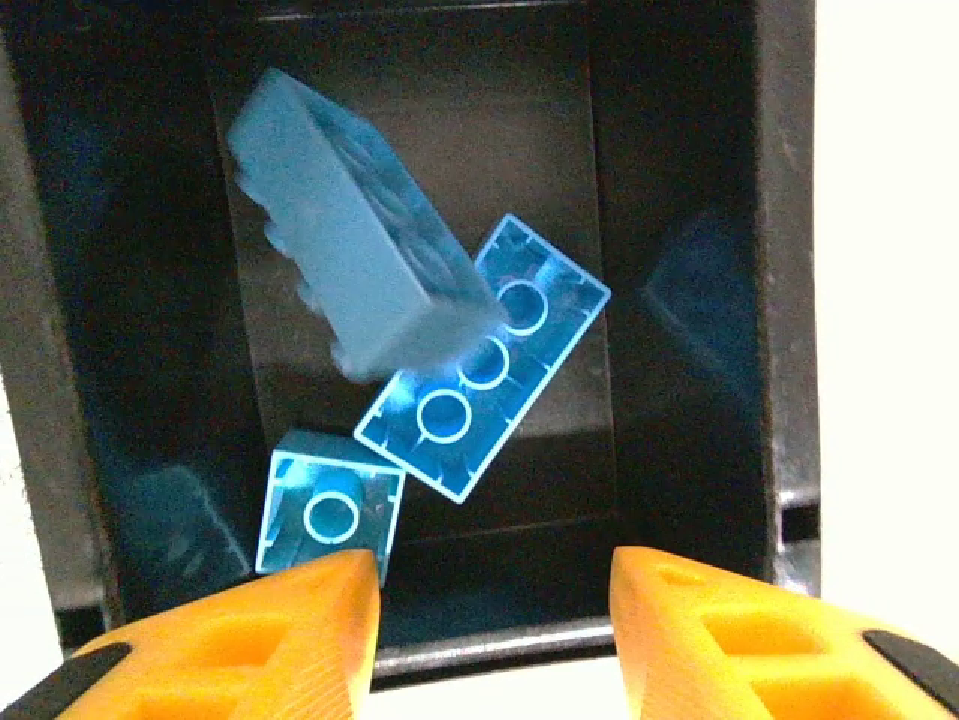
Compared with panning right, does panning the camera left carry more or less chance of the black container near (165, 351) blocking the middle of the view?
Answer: More.
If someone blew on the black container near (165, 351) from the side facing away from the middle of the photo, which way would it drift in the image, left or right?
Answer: Right.
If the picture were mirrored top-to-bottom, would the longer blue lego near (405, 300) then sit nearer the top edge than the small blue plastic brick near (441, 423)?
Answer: No.
